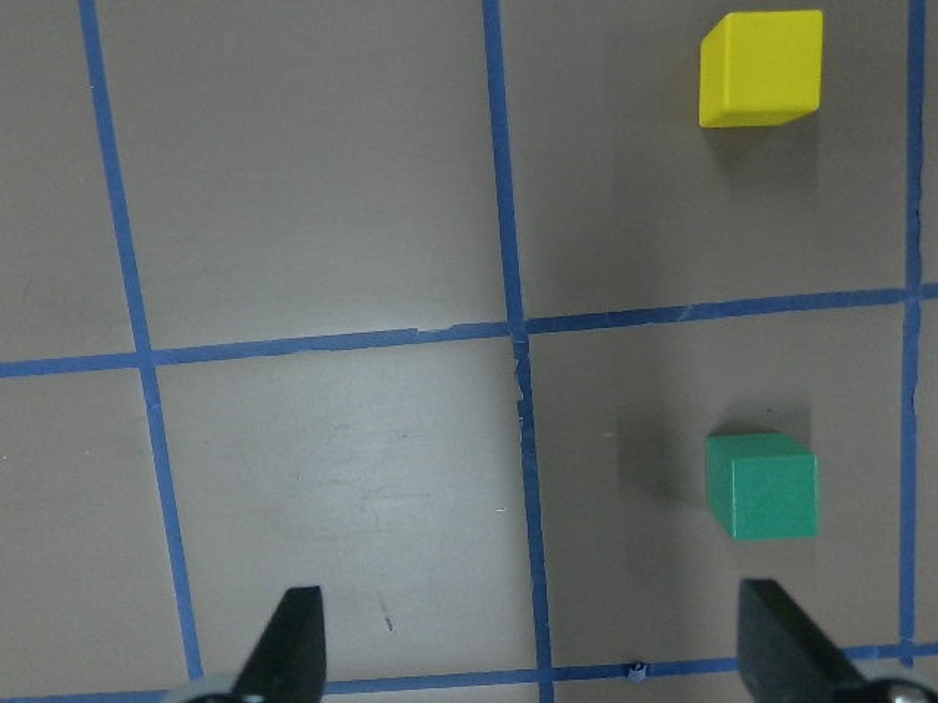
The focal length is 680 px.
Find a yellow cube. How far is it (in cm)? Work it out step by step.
Pixel: (759, 57)
Opposite edges: (701, 68), (820, 68)
Size in the image = 820 - 701 = 119 px
Physical size ~ 6.1 cm
Distance = focal length * physical size / size in the image = 680 * 6.1 / 119 = 34.9 cm
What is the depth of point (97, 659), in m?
0.470
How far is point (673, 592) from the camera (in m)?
0.449
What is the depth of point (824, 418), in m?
0.428
